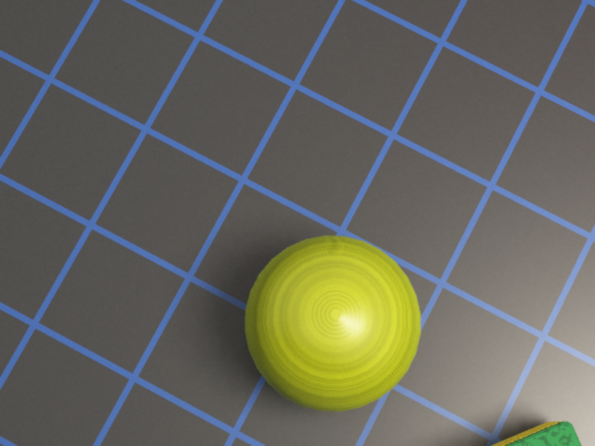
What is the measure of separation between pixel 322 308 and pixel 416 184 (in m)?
0.106

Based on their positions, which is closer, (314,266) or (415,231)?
(314,266)

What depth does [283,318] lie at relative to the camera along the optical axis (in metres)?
0.436

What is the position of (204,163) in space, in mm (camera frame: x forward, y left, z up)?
(514, 42, 27)

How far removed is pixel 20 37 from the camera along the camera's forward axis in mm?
524

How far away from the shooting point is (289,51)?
52.3 cm

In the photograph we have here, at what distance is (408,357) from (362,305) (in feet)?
0.111

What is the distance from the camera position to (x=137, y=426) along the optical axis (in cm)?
49.3

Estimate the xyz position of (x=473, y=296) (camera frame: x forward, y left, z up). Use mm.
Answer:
(504, -78, -33)

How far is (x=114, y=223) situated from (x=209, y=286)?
0.051 m

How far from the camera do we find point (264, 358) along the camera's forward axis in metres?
0.446

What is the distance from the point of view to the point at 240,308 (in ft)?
1.647

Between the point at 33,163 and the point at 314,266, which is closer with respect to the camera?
the point at 314,266

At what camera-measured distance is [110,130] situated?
516 millimetres

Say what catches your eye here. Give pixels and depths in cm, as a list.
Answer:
- ball [332, 323]: 43.0 cm

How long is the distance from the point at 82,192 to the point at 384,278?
15.1 cm

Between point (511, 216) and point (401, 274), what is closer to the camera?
point (401, 274)

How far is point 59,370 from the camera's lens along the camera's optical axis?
0.497m
